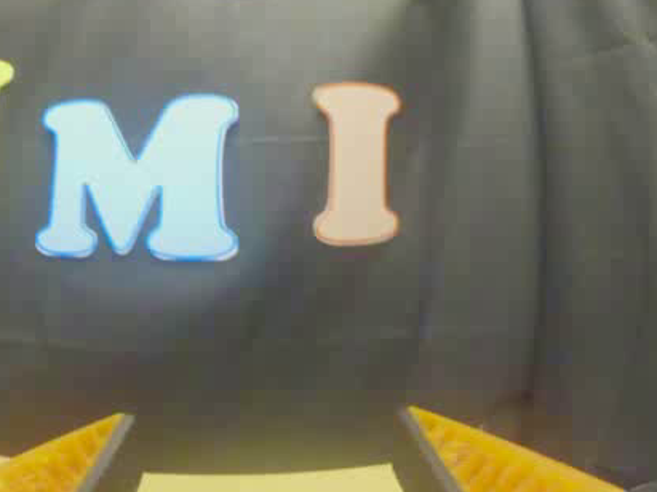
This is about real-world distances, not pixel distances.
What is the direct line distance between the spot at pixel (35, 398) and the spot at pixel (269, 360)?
Roughly 43 centimeters.
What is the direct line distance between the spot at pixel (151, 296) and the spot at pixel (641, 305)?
Roughly 82 centimeters.
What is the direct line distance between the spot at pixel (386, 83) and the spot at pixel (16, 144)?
Roughly 71 centimeters.
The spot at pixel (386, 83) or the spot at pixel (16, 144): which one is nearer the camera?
The spot at pixel (16, 144).
